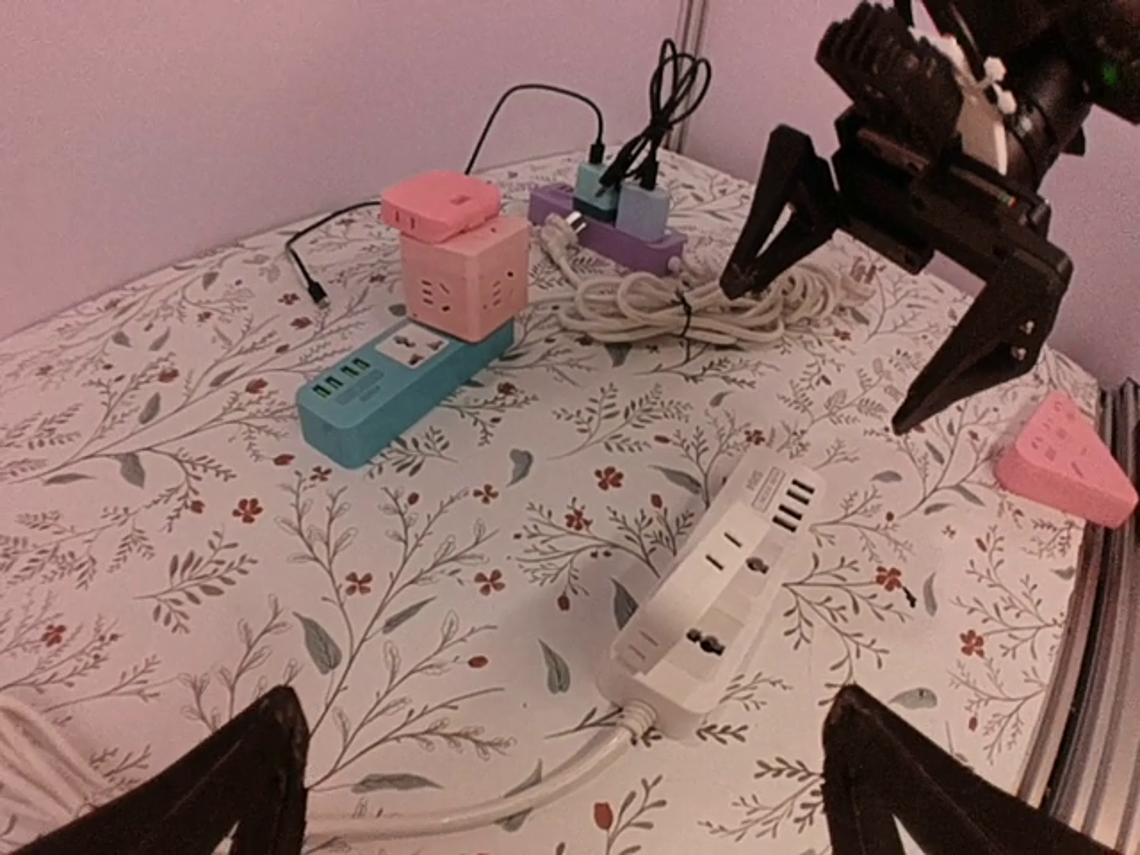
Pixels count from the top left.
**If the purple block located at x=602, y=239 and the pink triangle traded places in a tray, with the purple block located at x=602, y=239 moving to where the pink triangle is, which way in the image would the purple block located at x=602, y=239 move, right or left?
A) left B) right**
B

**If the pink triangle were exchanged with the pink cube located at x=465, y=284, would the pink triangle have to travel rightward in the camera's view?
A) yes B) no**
B

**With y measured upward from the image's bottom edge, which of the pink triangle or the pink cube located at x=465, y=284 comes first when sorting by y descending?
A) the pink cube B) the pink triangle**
A

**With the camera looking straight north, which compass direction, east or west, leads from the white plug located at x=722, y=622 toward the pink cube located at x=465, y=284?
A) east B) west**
B

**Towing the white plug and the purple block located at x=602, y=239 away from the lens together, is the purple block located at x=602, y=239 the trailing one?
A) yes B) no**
B

